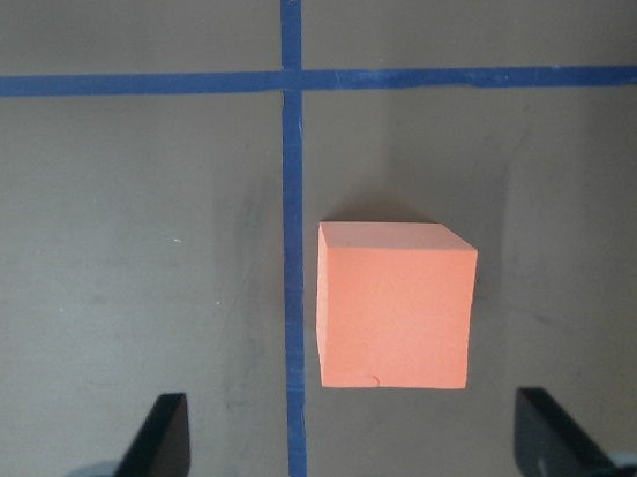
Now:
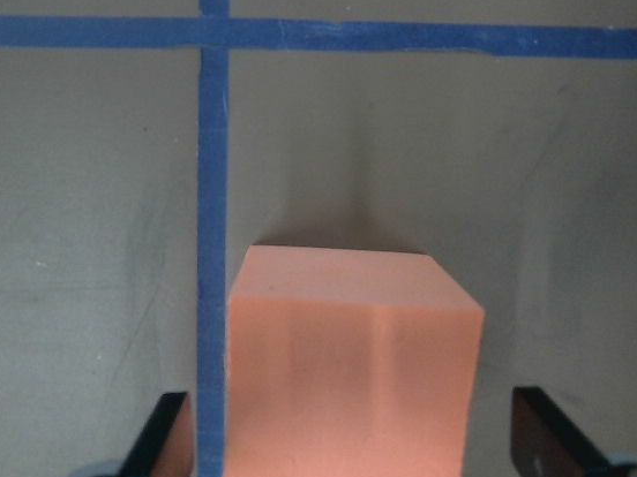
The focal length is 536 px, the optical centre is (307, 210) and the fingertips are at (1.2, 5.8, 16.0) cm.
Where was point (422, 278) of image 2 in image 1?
[438, 236]
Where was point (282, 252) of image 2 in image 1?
[343, 225]
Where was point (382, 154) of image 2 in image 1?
[407, 157]
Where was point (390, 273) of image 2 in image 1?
[417, 235]
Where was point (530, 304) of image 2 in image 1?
[511, 255]
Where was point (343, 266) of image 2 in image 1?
[386, 232]
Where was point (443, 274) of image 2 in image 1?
[451, 234]
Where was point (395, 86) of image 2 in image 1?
[414, 111]
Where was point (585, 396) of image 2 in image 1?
[552, 317]
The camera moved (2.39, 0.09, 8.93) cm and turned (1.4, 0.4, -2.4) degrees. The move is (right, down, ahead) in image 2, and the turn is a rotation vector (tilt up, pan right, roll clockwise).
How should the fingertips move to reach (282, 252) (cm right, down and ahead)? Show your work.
In image 1: (343, 225)
Lens distortion: small
With the camera's turn undone = (343, 225) rotated by (-1.4, -0.4, 2.4) degrees = (338, 240)
Shift in x = 338 − 282 = 56 px
Pixels from centre = 338 − 307 = 31 px
Depth = (focal length × move right − pixels from centre × move ahead) / shift = (536 × 2.39 − 31 × 8.93) / 56 = (1281.04 − 276.83) / 56 = 1004.21 / 56 = 17.9 cm
Right of the camera = (x − centre x) × depth / focal length = (282 − 307) × 17.9 / 536 = -0.8 cm
Down from the camera = (y − centre y) × depth / focal length = (252 − 210) × 17.9 / 536 = 1.4 cm
From the fingertips = (right, down, depth) − fingertips = (-0.8, 1.4, 17.9) − (1.2, 5.8, 16.0) = (-2.0, -4.4, 1.9) cm
If I closed now, would that point be between the fingertips? no
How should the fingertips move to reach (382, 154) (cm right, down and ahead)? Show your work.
In image 1: (407, 157)
Lens distortion: small
With the camera's turn undone = (407, 157) rotated by (-1.4, -0.4, 2.4) degrees = (405, 174)
Shift in x = 405 − 382 = 23 px
Pixels from centre = 405 − 307 = 98 px
Depth = (focal length × move right − pixels from centre × move ahead) / shift = (536 × 2.39 − 98 × 8.93) / 23 = (1281.04 − 875.14) / 23 = 405.9 / 23 = 17.6 cm
Right of the camera = (x − centre x) × depth / focal length = (382 − 307) × 17.6 / 536 = 2.5 cm
Down from the camera = (y − centre y) × depth / focal length = (154 − 210) × 17.6 / 536 = -1.8 cm
From the fingertips = (right, down, depth) − fingertips = (2.5, -1.8, 17.6) − (1.2, 5.8, 16.0) = (1.3, -7.6, 1.6) cm
If I closed now, would that point be between the fingertips? no
